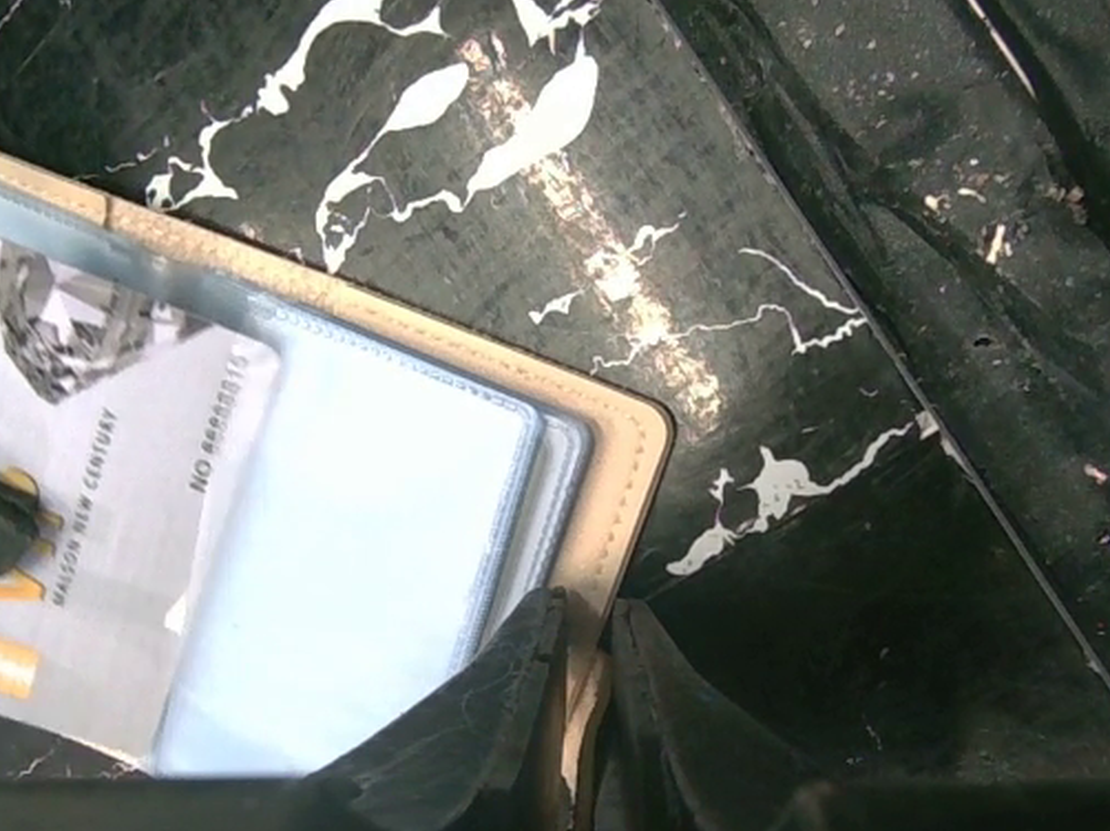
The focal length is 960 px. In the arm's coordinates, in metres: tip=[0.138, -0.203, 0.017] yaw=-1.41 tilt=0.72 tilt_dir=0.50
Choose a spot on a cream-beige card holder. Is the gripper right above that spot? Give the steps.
Cream-beige card holder: at (620, 440)
Going straight down, the gripper lands at: (590, 611)
Error right in the image ≈ 0.004 m
Error up in the image ≈ 0.027 m
Image right, in the arm's axes = (cos(yaw), sin(yaw)) = (cos(-1.41), sin(-1.41)) = (0.160, -0.987)
Image up, in the arm's axes = (-sin(yaw), cos(yaw)) = (0.987, 0.160)
Move = error right × image right + error up × image up = 0.004 × (0.160, -0.987) + 0.027 × (0.987, 0.160) = (0.027, 0.000) m
Target = tip + move = (0.138, -0.203) + (0.027, 0.000) = (0.165, -0.203) m
Length of the move = √(0.027² + 0.000²) = 0.027 m
Lined up (within 0.02 m)? 0.027 ≥ 0.02, so no
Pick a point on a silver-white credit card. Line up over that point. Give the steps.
Silver-white credit card: at (89, 485)
Going straight down, the gripper lands at: (590, 611)
Error right in the image ≈ -0.082 m
Error up in the image ≈ 0.017 m
Image right, in the arm's axes = (cos(yaw), sin(yaw)) = (cos(-1.41), sin(-1.41)) = (0.160, -0.987)
Image up, in the arm's axes = (-sin(yaw), cos(yaw)) = (0.987, 0.160)
Move = error right × image right + error up × image up = -0.082 × (0.160, -0.987) + 0.017 × (0.987, 0.160) = (0.004, 0.084) m
Target = tip + move = (0.138, -0.203) + (0.004, 0.084) = (0.142, -0.119) m
Length of the move = √(0.004² + 0.084²) = 0.084 m
Lined up already (within 0.02 m)? 0.084 ≥ 0.02, so no
